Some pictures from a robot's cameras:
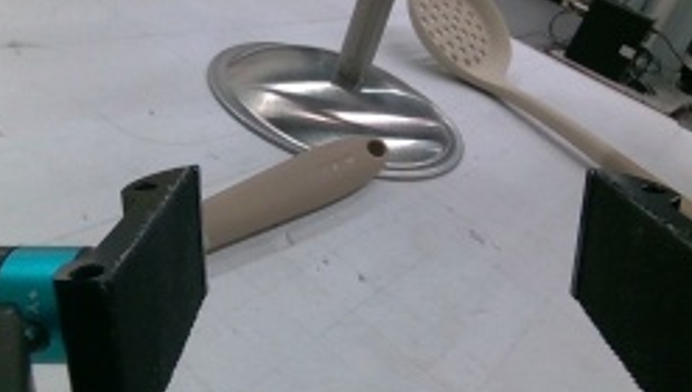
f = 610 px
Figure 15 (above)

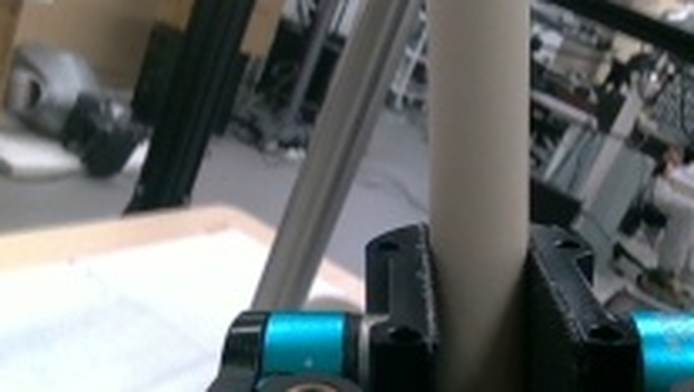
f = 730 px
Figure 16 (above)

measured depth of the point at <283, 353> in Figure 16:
8 cm
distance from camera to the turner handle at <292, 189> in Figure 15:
23 cm
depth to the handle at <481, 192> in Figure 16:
8 cm
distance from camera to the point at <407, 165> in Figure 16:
383 cm
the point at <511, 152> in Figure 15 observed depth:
37 cm
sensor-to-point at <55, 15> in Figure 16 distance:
266 cm
